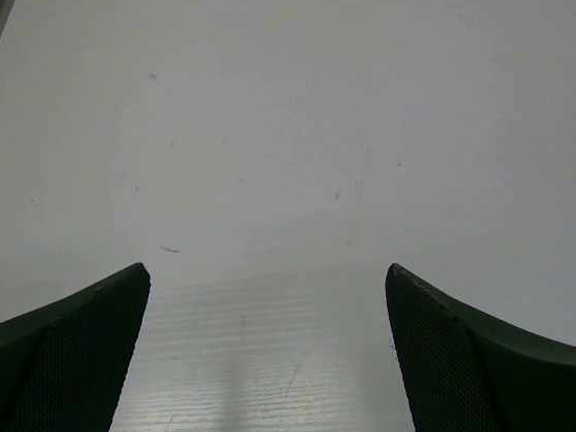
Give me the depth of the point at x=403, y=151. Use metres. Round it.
Around 0.29 metres.
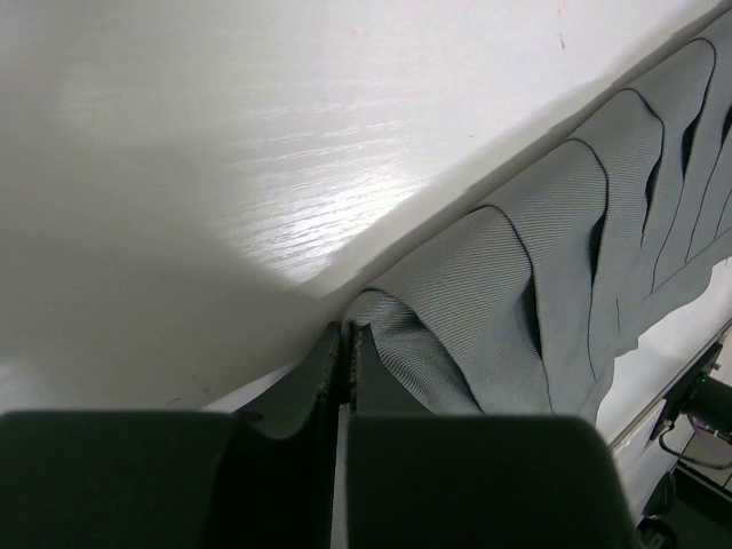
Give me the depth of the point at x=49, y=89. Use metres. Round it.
Around 0.08 metres.
